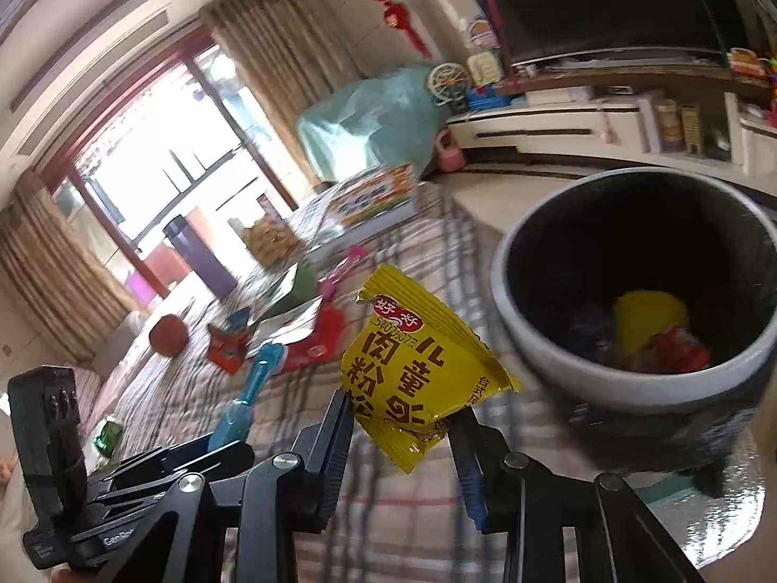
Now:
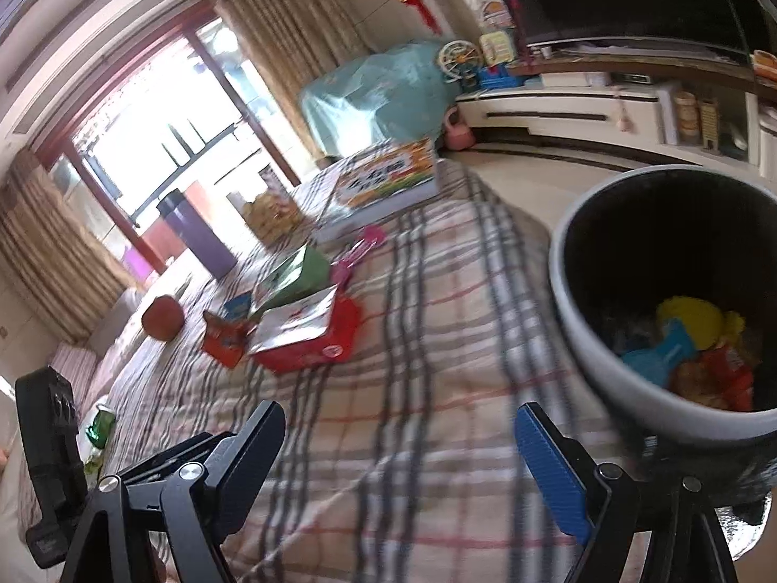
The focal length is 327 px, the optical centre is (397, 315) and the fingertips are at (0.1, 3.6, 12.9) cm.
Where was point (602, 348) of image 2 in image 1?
[535, 333]
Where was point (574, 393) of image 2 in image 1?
[508, 370]
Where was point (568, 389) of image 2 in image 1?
[505, 369]
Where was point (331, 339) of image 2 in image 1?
[315, 340]
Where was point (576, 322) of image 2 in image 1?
[512, 312]
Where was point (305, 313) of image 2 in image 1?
[295, 320]
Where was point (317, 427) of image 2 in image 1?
[303, 416]
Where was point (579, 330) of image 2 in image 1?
[514, 319]
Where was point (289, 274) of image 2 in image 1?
[283, 288]
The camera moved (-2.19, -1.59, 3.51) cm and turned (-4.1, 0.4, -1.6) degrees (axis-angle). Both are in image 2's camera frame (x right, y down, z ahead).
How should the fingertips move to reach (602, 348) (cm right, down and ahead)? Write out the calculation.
Match in image 1: (535, 333)
Lens distortion: too large to triangulate
Depth by eye ≈ 11.5 cm
Right of the camera ≈ 8.4 cm
Down from the camera ≈ 1.3 cm
From the fingertips = (right, down, depth) - fingertips = (8.4, 1.3, 11.5) - (0.1, 3.6, 12.9) = (8.3, -2.3, -1.4) cm
Would the fingertips close on that exact spot? no
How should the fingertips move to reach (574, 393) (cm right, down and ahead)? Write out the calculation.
Match in image 1: (508, 370)
Lens distortion: too large to triangulate
Depth by eye ≈ 12.6 cm
Right of the camera ≈ 7.8 cm
Down from the camera ≈ 3.4 cm
From the fingertips = (right, down, depth) - fingertips = (7.8, 3.4, 12.6) - (0.1, 3.6, 12.9) = (7.7, -0.2, -0.3) cm
Would the fingertips close on that exact spot? no
